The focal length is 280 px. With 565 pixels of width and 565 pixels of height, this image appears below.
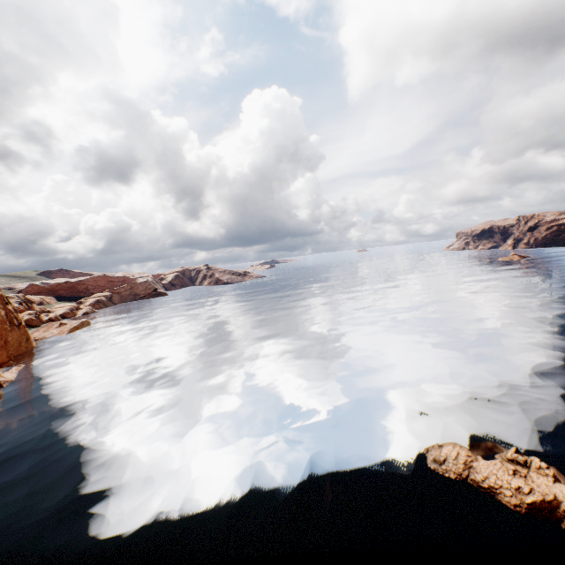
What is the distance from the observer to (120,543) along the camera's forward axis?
41.8 ft

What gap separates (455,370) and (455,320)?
16154 mm

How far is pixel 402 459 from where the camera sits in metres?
15.6

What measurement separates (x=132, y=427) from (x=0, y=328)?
3814cm

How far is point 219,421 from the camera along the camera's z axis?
21469mm

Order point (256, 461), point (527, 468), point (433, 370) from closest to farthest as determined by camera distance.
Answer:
point (527, 468), point (256, 461), point (433, 370)

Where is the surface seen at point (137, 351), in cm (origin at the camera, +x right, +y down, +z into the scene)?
(-2177, 1039, 4234)

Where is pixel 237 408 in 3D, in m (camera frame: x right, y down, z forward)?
(-3.63, 10.26, 23.03)

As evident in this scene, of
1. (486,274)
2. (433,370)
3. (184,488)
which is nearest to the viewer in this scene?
(184,488)

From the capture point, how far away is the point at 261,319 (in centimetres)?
5362

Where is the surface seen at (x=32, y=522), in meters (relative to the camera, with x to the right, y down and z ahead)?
(-12.86, 12.32, 14.52)

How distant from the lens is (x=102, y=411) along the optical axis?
25234 millimetres

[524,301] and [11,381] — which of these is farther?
[524,301]

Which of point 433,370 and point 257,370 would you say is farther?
point 257,370

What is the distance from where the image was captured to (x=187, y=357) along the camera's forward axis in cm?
3672

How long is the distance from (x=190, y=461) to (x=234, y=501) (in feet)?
15.4

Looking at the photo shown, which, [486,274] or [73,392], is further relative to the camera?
[486,274]

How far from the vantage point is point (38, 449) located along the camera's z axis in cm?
2070

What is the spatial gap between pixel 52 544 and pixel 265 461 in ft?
34.3

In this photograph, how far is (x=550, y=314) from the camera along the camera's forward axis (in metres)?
36.2

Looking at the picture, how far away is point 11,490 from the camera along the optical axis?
1695 centimetres

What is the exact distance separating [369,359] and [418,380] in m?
6.08

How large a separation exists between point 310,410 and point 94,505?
1384 cm
